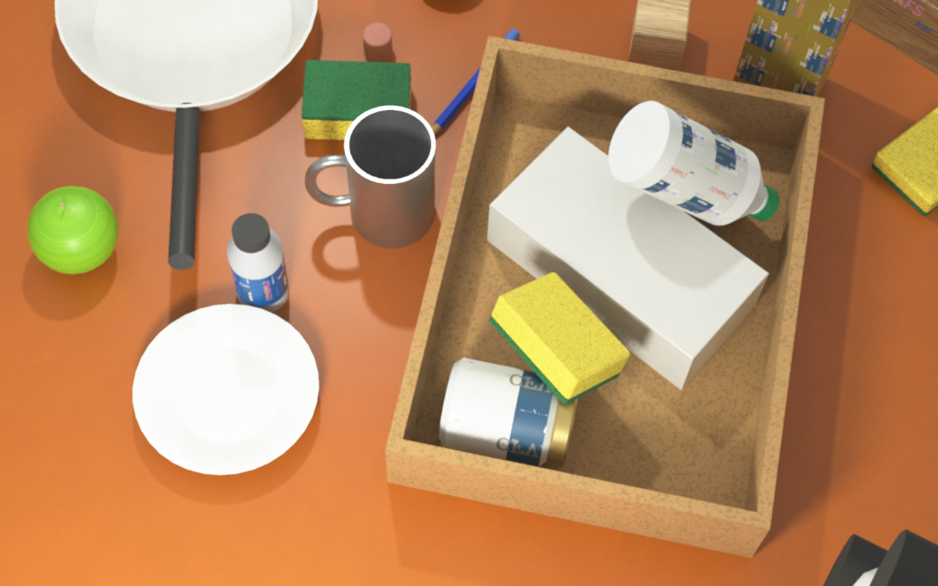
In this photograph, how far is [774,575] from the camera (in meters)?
1.245

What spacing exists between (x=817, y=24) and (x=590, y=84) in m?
0.207

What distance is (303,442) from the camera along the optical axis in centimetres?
128.5

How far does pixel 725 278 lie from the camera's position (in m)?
1.286

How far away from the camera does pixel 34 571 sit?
1.231 metres

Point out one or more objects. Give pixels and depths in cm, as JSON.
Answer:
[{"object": "cylinder", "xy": [377, 42], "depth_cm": 143.3}, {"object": "jar", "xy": [505, 414], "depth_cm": 122.1}]

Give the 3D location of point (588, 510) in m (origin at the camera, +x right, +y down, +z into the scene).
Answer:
(0.094, 0.172, 1.231)

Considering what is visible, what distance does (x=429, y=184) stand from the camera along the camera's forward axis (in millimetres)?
1306

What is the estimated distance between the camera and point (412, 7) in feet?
4.872

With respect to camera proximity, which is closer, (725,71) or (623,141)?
(623,141)

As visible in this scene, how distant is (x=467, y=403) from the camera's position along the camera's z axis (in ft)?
4.015

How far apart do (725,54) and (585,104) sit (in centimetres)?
15.3

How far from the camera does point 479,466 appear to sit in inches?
47.26

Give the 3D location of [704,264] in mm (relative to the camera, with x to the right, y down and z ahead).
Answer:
(195, -23, 1292)

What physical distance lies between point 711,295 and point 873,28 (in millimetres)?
1528

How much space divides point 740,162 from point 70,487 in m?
0.607

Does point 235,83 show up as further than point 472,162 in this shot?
Yes

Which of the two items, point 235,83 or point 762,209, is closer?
point 762,209
